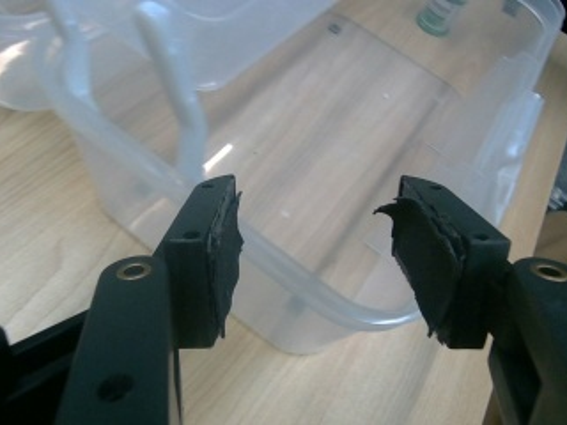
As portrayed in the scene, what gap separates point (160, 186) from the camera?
0.141m

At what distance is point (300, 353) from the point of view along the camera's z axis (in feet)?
0.710

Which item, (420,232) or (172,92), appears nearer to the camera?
(420,232)

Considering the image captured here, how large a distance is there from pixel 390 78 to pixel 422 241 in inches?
11.84

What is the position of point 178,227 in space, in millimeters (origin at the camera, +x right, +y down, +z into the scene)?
(-23, 3, 85)

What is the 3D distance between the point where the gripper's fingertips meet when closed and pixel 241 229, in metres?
0.035

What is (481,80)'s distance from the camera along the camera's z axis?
391 mm

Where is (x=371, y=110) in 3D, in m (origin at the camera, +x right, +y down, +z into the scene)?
(0.075, -0.087, 0.329)

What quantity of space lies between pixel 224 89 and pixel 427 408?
0.260 m

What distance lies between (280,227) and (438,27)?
0.321 meters

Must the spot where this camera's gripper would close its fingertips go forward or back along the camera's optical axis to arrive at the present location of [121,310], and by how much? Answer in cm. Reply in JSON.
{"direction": "back", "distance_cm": 4.3}

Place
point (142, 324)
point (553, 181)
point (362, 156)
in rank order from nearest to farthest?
point (142, 324), point (362, 156), point (553, 181)

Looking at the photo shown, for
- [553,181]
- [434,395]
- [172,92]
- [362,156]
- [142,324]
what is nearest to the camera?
[142,324]

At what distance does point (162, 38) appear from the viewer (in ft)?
0.372

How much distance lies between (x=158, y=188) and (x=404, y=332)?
0.178 metres

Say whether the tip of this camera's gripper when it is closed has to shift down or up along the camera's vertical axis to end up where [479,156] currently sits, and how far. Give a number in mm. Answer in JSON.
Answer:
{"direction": "up", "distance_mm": 25}

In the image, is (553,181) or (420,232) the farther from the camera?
(553,181)

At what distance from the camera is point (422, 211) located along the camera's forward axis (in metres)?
0.094

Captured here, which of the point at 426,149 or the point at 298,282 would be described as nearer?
the point at 298,282

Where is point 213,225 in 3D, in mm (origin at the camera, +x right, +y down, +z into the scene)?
(-16, 3, 88)

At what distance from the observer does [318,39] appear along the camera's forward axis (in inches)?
14.18

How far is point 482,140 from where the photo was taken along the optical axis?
0.724 ft

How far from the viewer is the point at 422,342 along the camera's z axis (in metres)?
0.240

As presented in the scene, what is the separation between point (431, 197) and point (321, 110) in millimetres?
232

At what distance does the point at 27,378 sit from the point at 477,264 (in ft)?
0.281

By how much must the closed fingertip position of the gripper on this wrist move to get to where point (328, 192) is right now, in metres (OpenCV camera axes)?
(0.026, -0.010, 0.170)

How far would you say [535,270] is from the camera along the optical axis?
7.2 centimetres
